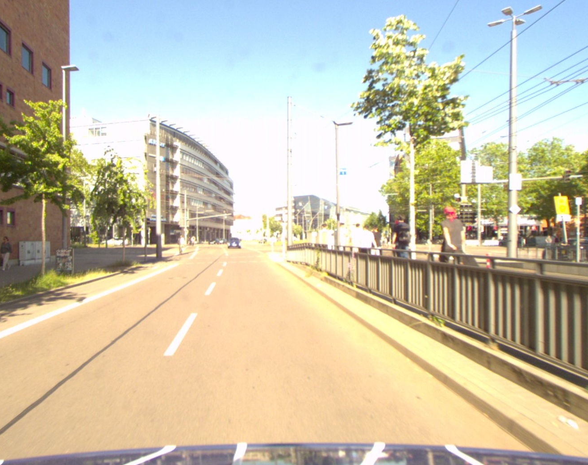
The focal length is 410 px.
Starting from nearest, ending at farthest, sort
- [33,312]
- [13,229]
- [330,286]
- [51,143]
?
[33,312], [330,286], [51,143], [13,229]

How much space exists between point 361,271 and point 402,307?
2462 millimetres

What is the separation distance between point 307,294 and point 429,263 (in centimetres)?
1431

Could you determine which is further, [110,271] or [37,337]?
[110,271]

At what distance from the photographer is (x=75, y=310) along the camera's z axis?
9322mm

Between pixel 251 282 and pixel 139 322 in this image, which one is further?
pixel 251 282

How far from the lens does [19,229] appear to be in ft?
69.5

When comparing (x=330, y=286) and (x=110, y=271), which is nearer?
(x=330, y=286)

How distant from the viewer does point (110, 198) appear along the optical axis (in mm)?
22780

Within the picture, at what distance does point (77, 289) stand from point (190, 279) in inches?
174

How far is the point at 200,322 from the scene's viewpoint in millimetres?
7961

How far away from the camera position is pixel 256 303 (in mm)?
10161

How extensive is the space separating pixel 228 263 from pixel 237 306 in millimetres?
15597

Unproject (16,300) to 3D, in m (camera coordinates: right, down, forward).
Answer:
(-7.88, 1.94, 10.56)

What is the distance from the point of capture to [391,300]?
7411 millimetres

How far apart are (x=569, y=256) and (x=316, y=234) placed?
13.6 metres

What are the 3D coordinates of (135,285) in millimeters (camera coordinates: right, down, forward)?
(-6071, 1993, 14716)

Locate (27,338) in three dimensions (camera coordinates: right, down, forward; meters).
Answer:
(-4.77, 1.88, 6.64)

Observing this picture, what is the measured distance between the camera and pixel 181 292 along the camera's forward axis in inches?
491

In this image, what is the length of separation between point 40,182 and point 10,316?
642cm

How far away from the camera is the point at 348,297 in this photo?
9866mm

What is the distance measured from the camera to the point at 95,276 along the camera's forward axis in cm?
1638

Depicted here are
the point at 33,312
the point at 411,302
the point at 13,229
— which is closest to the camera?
the point at 411,302
